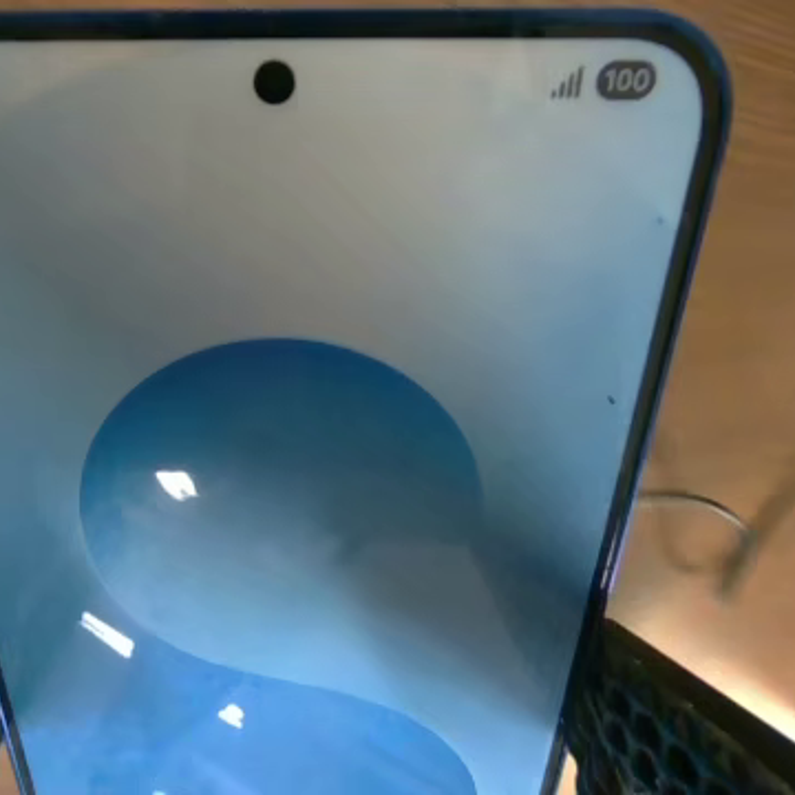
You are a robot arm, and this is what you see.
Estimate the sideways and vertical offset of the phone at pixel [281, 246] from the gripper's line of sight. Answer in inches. 0.0 inches to the left, then 2.2 inches up
